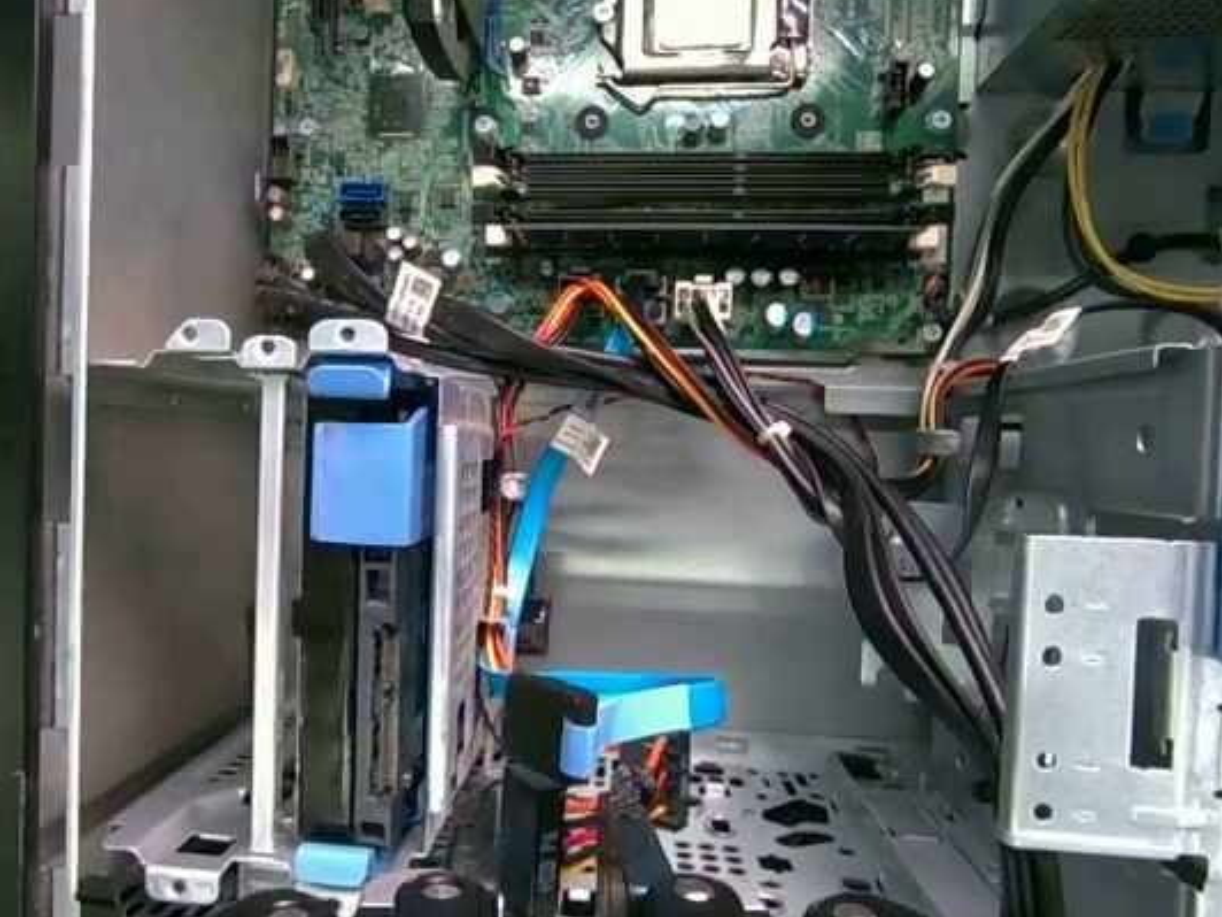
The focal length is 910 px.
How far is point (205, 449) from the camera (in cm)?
30.9
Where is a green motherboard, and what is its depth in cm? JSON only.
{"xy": [664, 102], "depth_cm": 32.3}
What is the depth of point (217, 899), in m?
0.202
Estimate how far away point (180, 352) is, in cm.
20.4
